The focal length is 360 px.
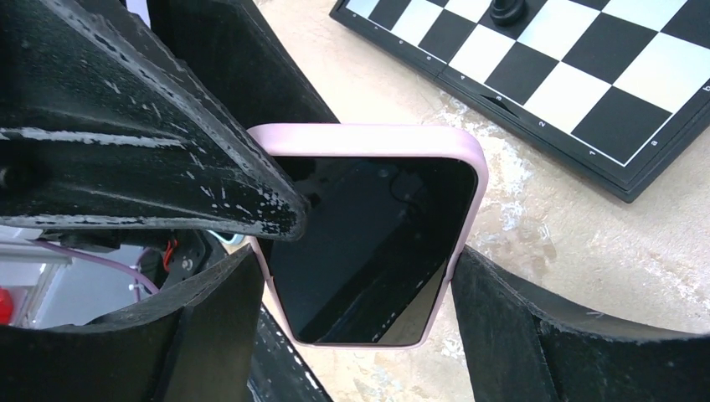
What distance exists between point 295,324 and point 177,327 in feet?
0.310

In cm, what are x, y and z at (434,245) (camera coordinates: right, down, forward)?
(2.5, 1.4, 12.5)

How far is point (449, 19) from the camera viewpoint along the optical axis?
0.937 ft

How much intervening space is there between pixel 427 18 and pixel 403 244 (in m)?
0.244

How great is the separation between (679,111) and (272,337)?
0.357 m

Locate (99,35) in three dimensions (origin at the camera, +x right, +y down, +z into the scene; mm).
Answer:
(-52, -34, 71)

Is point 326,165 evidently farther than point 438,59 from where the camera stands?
No

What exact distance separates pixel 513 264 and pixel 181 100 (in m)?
0.229

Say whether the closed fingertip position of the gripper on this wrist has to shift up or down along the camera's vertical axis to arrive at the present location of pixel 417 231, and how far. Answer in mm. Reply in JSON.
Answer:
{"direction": "up", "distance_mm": 18}

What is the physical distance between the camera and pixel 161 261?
1.645ft

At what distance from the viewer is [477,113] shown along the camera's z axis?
28.1 cm

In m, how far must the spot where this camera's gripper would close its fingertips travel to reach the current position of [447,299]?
0.144

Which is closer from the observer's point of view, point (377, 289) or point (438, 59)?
point (377, 289)

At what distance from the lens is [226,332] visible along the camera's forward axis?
0.099 m

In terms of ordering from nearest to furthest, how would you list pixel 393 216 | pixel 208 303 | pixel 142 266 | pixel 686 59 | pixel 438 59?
pixel 208 303 < pixel 393 216 < pixel 686 59 < pixel 438 59 < pixel 142 266

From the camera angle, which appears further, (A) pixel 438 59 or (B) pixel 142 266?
(B) pixel 142 266

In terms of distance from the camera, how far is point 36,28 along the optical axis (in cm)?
7.3

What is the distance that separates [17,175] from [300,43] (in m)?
0.379

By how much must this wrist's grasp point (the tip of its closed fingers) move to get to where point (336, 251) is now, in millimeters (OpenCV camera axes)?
(-7, -10, -21)

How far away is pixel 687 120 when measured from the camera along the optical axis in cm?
19.1

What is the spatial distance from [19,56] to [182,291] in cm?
6.2

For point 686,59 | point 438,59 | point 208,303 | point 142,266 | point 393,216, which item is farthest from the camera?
point 142,266

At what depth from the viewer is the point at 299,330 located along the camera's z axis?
169 millimetres

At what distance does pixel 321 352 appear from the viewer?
12.84 inches

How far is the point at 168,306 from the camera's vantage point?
0.269ft

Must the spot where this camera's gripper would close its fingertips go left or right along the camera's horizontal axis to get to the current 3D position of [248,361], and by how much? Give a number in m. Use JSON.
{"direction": "left", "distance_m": 0.036}

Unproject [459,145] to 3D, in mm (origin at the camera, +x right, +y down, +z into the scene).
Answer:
(25, -16, 95)
